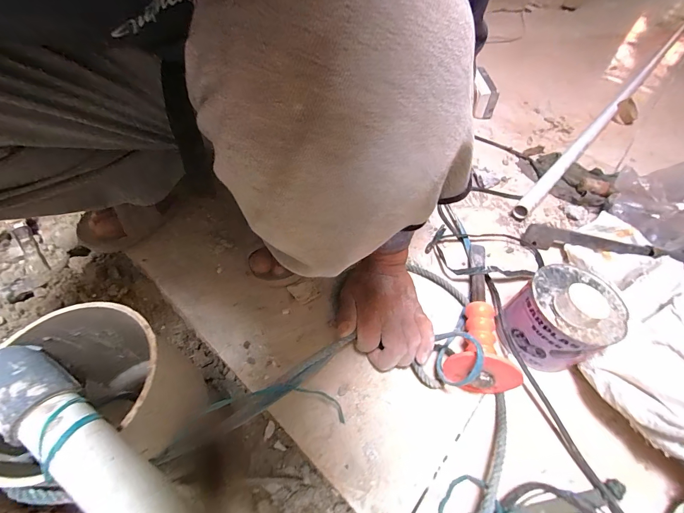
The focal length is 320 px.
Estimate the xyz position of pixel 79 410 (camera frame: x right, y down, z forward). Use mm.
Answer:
(-160, 94, 193)

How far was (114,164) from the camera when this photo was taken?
0.357 meters

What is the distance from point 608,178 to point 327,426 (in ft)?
2.160

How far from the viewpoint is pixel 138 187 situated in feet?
1.363

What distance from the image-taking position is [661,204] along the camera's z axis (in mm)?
489

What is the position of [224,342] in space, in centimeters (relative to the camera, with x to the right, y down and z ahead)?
(-14.1, 10.4, 38.1)

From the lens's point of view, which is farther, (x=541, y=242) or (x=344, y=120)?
(x=541, y=242)

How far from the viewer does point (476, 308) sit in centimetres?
39.3

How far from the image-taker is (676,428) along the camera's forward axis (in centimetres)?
28.4

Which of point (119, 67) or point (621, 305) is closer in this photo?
point (119, 67)

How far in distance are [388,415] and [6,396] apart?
30.8 cm

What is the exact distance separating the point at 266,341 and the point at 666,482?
44.7 cm

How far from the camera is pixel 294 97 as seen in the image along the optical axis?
0.300 feet

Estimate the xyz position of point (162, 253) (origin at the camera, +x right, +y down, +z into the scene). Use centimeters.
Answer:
(-25.5, -0.4, 45.1)

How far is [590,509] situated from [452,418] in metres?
0.138

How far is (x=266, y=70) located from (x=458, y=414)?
379 millimetres

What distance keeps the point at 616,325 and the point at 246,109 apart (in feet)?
1.348

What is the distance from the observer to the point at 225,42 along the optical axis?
89 mm

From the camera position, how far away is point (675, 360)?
13.31 inches

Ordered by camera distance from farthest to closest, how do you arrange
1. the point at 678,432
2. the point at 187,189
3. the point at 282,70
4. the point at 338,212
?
the point at 187,189 → the point at 678,432 → the point at 338,212 → the point at 282,70

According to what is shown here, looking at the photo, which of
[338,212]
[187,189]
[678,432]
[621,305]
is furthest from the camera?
[187,189]

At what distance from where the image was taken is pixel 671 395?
0.317 meters
